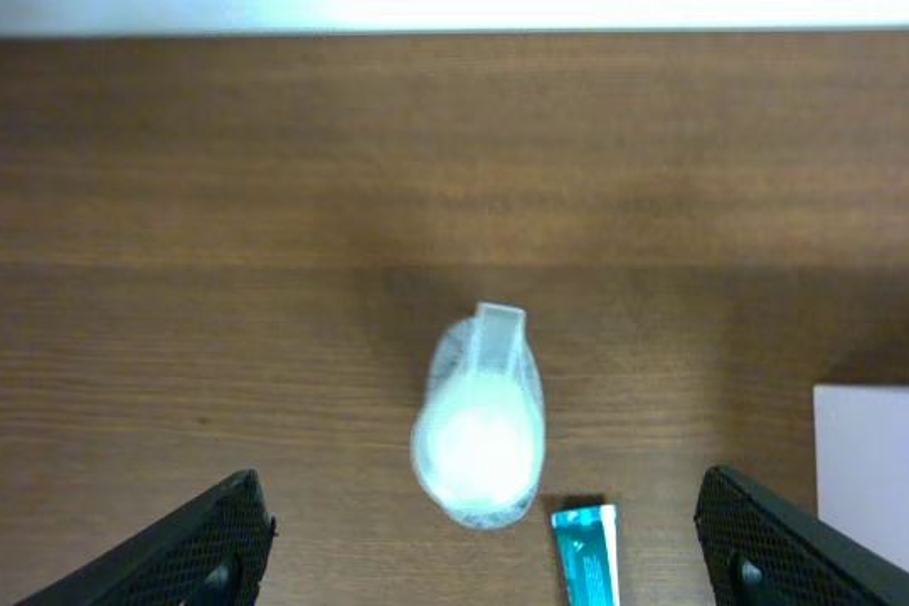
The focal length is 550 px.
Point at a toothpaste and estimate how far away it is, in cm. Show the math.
Location: (583, 527)
Endpoints: (560, 557), (614, 555)
Apparent size = √((614 - 560)² + (557 - 555)²) = 54 px
Actual size ≈ 2.9 cm
Distance from the camera = focal length × actual size / apparent size = 550 × 2.9 / 54 = 29.5 cm
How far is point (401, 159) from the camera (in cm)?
33.1
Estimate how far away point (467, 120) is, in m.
0.333
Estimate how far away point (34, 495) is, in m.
0.316
